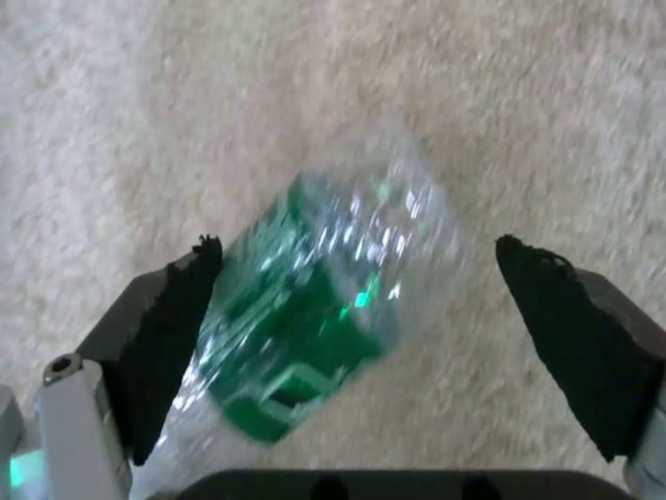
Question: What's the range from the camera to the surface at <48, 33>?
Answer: About 15.9cm.

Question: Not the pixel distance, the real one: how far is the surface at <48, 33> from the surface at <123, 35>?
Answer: Approximately 3.8cm.

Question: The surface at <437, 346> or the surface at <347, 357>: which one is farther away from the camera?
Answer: That would be the surface at <437, 346>.

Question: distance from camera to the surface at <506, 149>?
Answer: Approximately 14.3cm.

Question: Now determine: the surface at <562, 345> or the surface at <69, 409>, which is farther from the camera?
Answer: My answer is the surface at <562, 345>.

